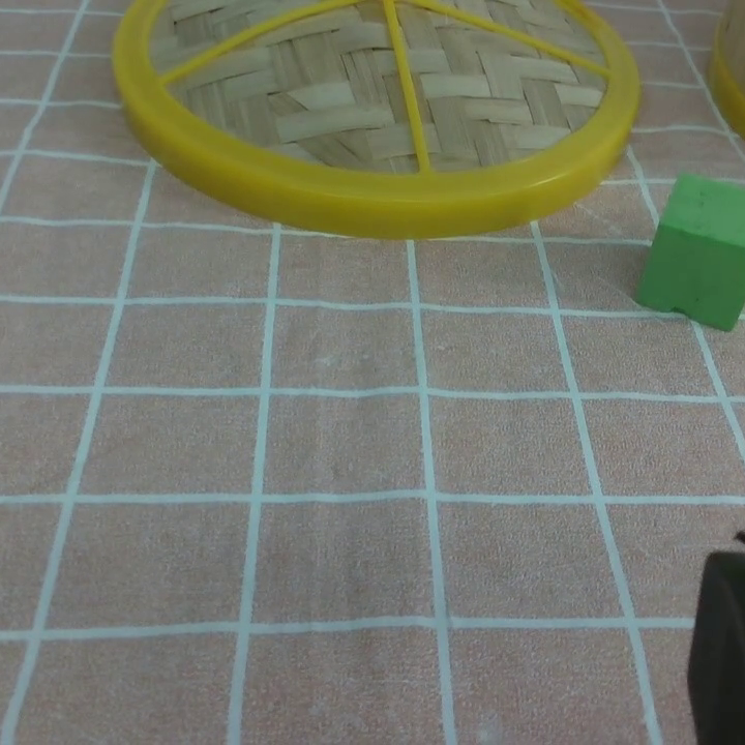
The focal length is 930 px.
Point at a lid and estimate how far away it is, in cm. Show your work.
Location: (376, 92)
Edges: (128, 119), (633, 119)
Size in the image = 633 - 128 = 505 px
Real size ≈ 19.9 cm
Depth = focal length × real size / size in the image = 930 × 19.9 / 505 = 36.6 cm
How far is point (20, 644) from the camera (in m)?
0.220
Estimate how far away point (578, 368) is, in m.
0.301
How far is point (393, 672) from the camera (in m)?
0.224
